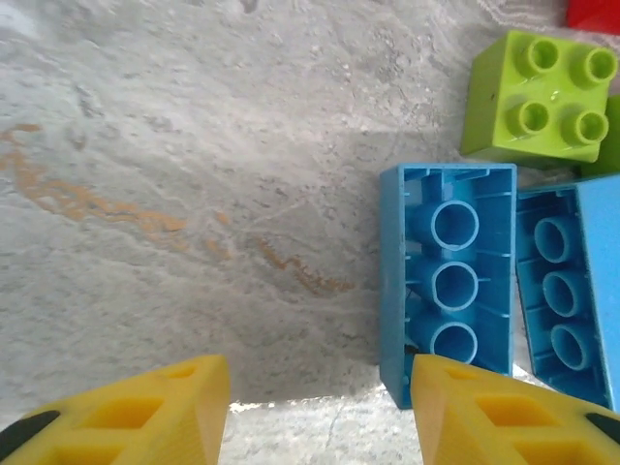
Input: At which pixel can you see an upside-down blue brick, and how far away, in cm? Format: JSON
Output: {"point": [447, 290], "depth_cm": 10.7}
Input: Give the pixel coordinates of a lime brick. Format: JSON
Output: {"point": [539, 95]}
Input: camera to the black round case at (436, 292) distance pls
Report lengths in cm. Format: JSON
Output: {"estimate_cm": null}
